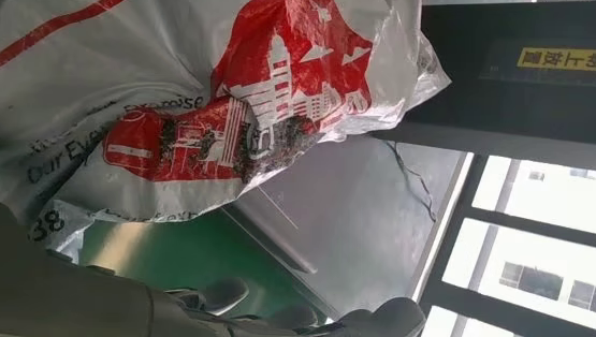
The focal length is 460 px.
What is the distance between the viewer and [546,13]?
0.395 m

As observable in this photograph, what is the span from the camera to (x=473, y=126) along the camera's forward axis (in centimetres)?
37.8

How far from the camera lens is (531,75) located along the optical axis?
37.5 cm

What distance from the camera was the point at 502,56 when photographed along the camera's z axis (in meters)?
0.396

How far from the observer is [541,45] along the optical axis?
384mm

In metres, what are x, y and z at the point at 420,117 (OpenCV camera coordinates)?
(0.106, -0.044, 0.404)

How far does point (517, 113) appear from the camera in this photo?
1.199ft

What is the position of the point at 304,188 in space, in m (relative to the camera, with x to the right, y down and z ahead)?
(0.005, 0.017, 0.375)

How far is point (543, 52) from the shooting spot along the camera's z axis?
1.244 ft

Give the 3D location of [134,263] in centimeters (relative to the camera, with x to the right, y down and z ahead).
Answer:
(-11.7, 6.8, 32.8)

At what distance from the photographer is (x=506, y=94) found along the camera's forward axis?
0.378 meters

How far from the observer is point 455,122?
38.7cm
